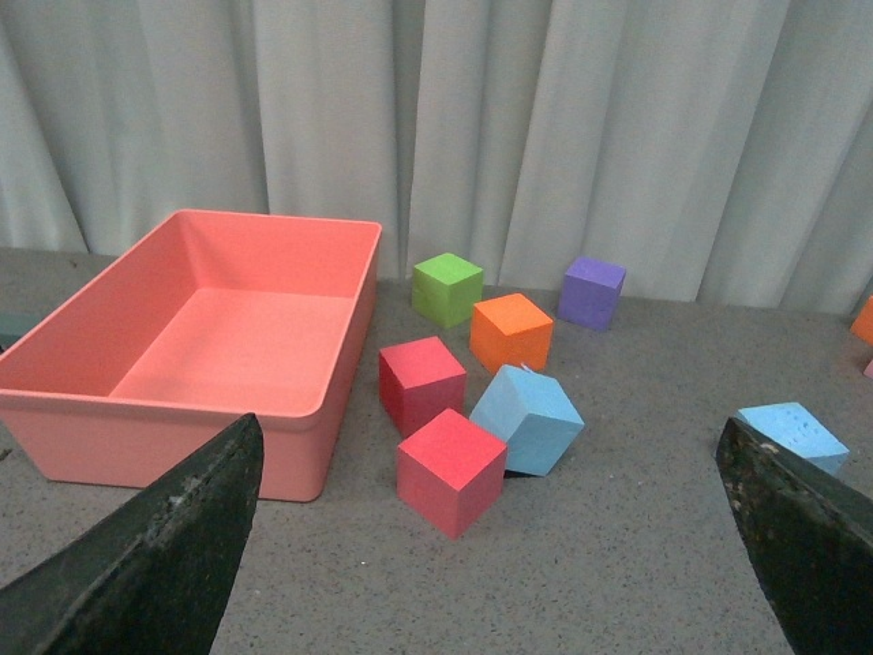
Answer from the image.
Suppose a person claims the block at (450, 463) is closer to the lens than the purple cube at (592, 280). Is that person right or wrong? Right.
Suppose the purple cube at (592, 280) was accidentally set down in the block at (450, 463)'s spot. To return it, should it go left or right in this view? Right.
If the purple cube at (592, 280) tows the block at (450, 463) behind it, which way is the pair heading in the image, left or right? Right.
